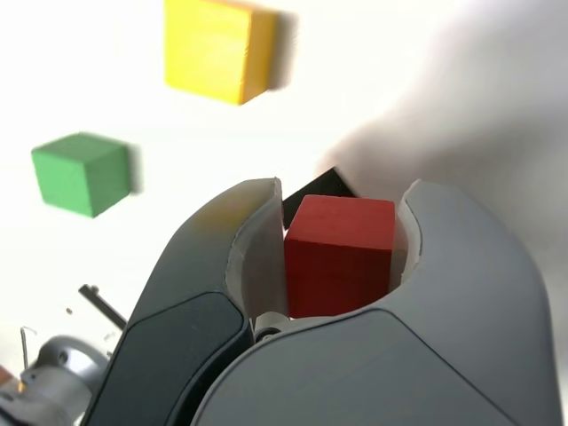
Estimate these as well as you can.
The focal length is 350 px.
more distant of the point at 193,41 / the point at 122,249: point at 122,249
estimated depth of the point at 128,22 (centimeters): 19.8
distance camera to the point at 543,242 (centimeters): 19.2
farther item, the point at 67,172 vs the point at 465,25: point at 67,172
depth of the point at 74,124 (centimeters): 24.5
